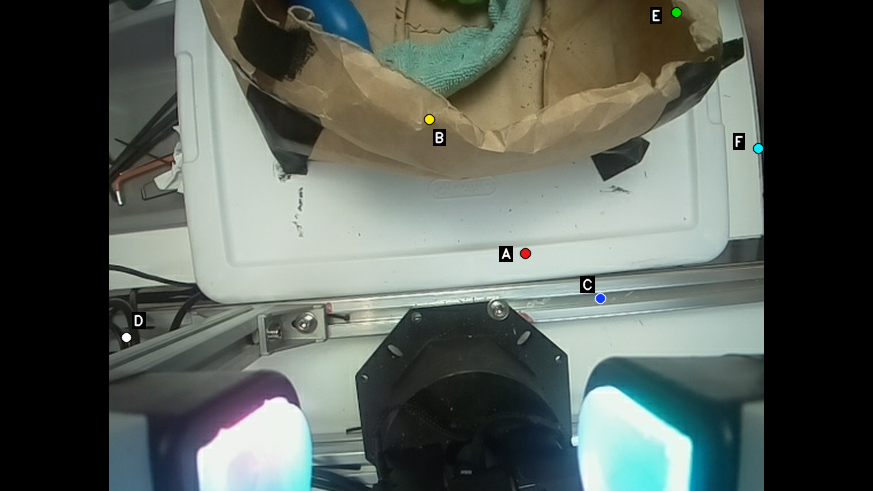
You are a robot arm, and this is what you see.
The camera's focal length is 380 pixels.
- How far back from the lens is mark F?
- 0.284 m
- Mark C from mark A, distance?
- 0.067 m
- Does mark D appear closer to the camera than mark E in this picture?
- no
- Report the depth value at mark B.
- 0.152 m
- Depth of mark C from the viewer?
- 0.281 m
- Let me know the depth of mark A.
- 0.279 m
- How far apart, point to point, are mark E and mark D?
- 0.439 m
